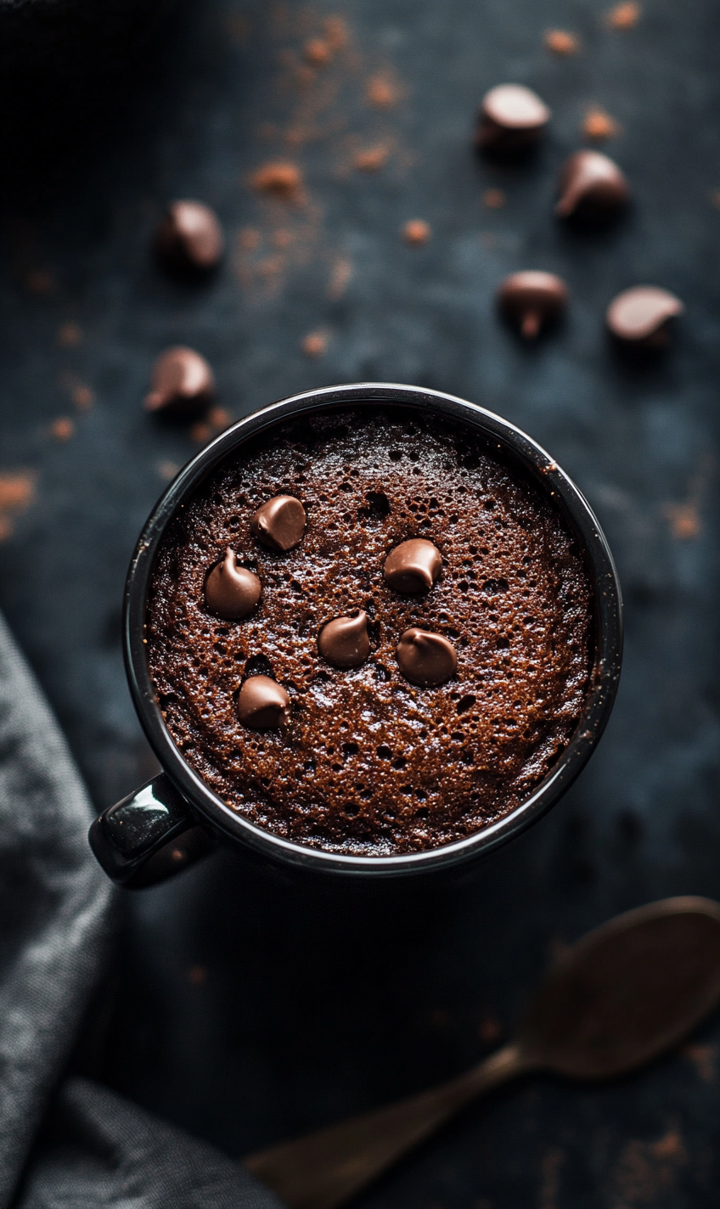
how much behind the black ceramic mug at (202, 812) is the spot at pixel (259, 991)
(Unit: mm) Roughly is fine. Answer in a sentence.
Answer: Along the depth axis, the spot at pixel (259, 991) lies beyond the black ceramic mug at (202, 812) by 81 mm.
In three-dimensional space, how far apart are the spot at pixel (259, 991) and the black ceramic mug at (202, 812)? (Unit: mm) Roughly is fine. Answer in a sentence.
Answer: The real-world distance between the spot at pixel (259, 991) and the black ceramic mug at (202, 812) is approximately 96 mm.
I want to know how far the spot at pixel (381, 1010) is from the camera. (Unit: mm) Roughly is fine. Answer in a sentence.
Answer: The camera is separated from the spot at pixel (381, 1010) by 325 mm.
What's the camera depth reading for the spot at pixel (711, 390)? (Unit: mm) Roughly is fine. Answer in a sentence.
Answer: The picture puts the spot at pixel (711, 390) at a depth of 339 mm.
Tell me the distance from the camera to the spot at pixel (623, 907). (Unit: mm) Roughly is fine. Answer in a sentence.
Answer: Seen from the camera, the spot at pixel (623, 907) lies at a depth of 327 mm.
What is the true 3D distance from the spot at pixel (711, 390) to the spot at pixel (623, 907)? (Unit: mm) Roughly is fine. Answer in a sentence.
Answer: Measured point to point, the spot at pixel (711, 390) and the spot at pixel (623, 907) are 118 mm apart.
